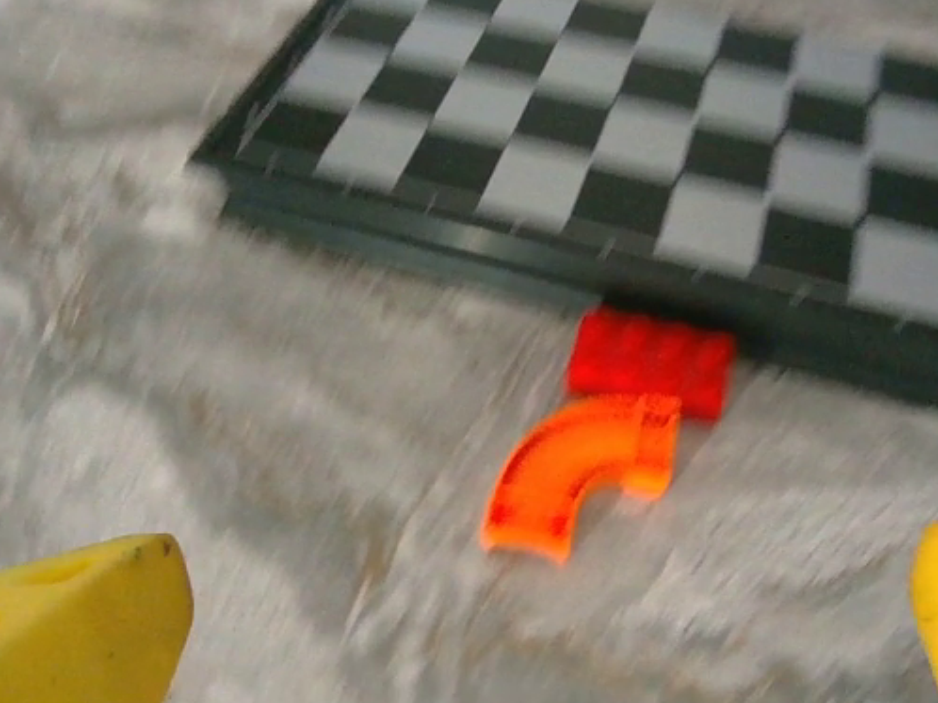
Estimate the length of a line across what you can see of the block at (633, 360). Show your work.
Physical span ≈ 6.3 cm
Opposite edges: (573, 347), (728, 381)
Span in the image = √((728 - 573)² + (381 - 347)²) = 159 px
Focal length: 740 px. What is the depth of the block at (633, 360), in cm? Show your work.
Distance from the camera = focal length × physical span / span in the image = 740 × 6.3 / 159 = 29.3 cm
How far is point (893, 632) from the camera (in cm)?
25.8
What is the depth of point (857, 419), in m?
0.304
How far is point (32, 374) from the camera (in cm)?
32.1
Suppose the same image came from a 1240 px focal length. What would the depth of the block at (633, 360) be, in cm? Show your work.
Distance from the camera = focal length × physical span / span in the image = 1240 × 6.3 / 159 = 49.1 cm
